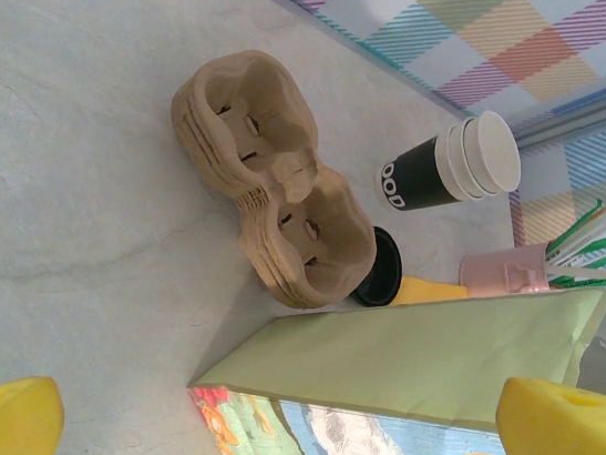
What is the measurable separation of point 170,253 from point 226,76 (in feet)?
0.488

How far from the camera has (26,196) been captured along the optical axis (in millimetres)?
292

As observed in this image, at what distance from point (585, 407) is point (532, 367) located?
114 millimetres

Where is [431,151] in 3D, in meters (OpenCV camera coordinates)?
(0.140, -0.083, 0.486)

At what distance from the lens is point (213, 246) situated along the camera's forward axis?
382mm

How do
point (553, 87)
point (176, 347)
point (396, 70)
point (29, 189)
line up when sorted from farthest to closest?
point (553, 87), point (396, 70), point (176, 347), point (29, 189)

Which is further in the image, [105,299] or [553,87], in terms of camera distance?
[553,87]

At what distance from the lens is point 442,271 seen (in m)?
0.612

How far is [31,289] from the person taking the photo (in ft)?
0.923

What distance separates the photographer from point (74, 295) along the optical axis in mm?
299

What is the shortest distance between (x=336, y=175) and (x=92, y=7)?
0.250m

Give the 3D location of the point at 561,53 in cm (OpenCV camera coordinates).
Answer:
(37.8, -25.4, 66.3)

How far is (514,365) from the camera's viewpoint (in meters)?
0.187

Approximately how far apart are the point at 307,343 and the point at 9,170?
241 mm

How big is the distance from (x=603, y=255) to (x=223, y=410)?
0.555m

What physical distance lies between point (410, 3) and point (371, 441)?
53.6cm

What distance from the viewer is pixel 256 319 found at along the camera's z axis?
0.395 m

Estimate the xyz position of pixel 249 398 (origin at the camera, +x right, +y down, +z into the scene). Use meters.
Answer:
(-0.034, 0.109, 0.272)

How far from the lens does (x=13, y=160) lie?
0.956 feet

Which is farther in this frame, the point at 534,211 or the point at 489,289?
the point at 534,211

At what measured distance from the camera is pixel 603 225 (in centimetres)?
53.0

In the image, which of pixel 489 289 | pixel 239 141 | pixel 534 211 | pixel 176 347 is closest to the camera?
pixel 176 347

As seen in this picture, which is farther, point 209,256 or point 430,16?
point 430,16
